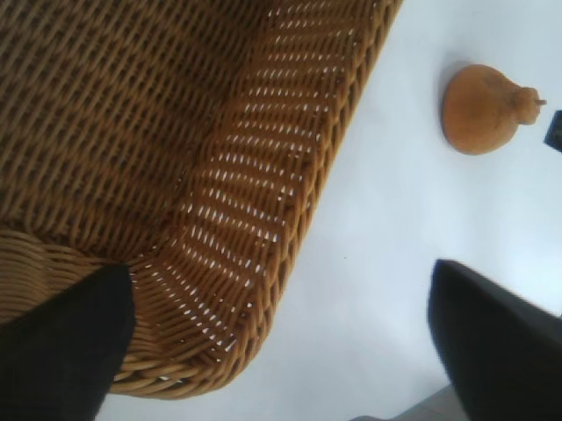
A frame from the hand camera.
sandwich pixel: Not in the image.
